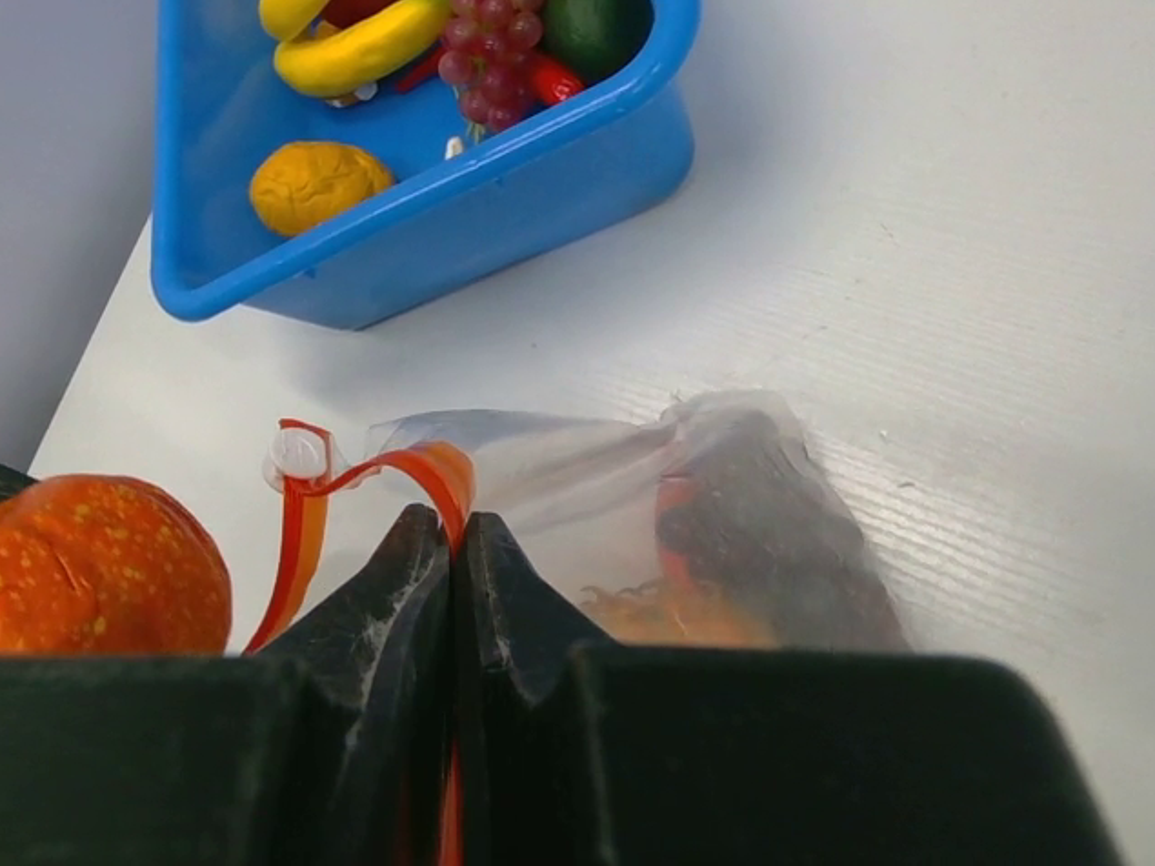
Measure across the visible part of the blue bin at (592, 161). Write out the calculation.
Physical size ≈ 30.3 cm
Edge pixels: (157, 161), (692, 161)
Apparent size = 692 − 157 = 535 px
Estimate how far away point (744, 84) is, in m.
0.413
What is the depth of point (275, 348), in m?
0.554
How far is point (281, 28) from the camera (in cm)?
51.3
